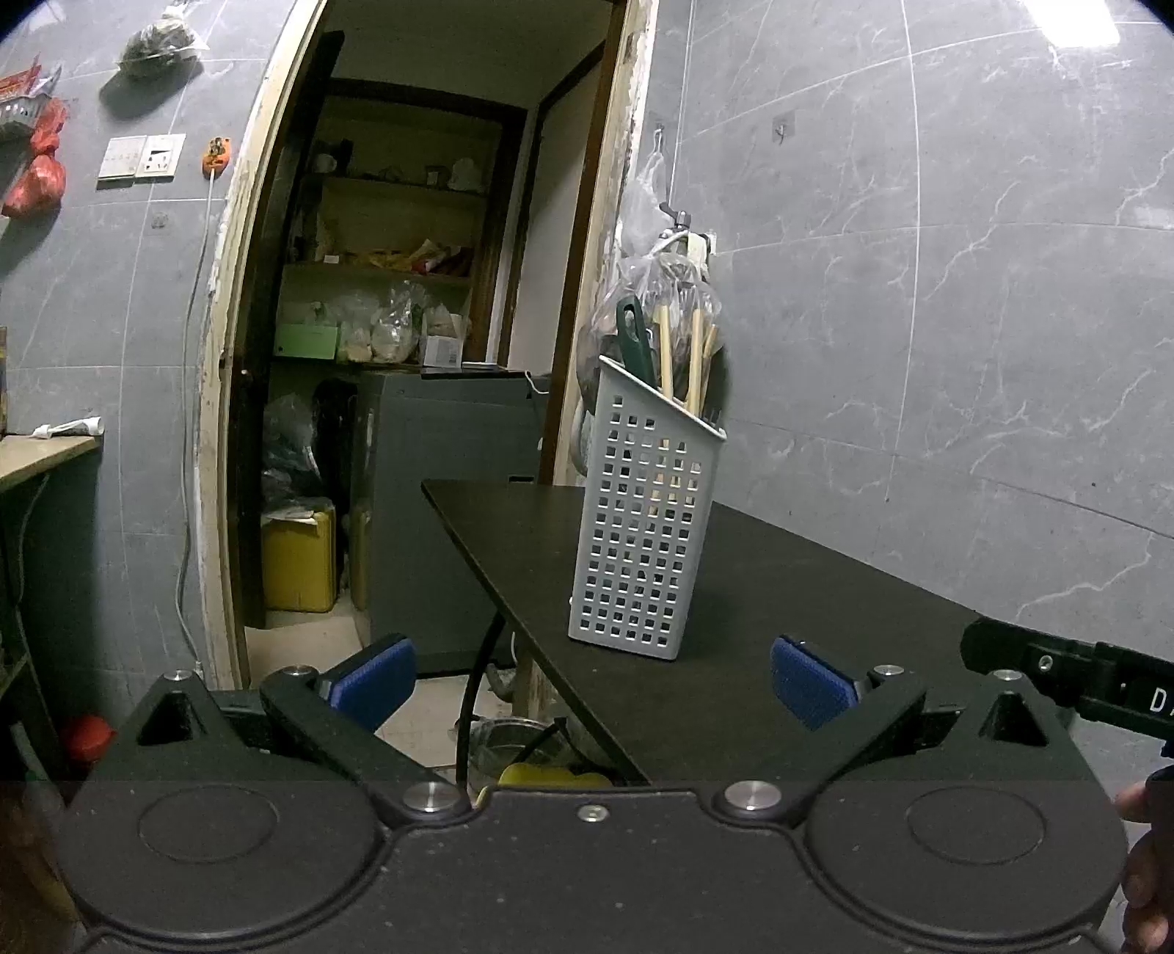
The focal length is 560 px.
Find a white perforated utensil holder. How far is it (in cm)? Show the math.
Position in the image: (654, 459)
Endpoints: (632, 652), (663, 396)
Span in the image = sqrt((663 - 632)^2 + (652 - 396)^2) = 258 px
True span ≈ 15.4 cm
Depth = focal length * true span / span in the image = 560 * 15.4 / 258 = 33.4 cm
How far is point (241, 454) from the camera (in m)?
1.426
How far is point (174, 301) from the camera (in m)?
0.689
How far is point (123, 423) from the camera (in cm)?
68.9
